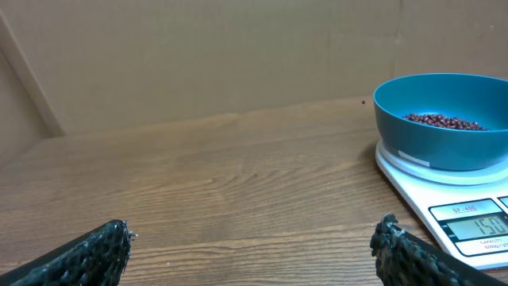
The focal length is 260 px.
the display located at (487, 226) range from camera: 24.5 cm
the scale located at (457, 199) range from camera: 27.2 cm
the bowl located at (468, 96) range from camera: 35.1 cm
lateral correction for the display located at (487, 226): right 22.2 cm
fingertip-to-bowl located at (468, 96) lateral offset: right 29.0 cm
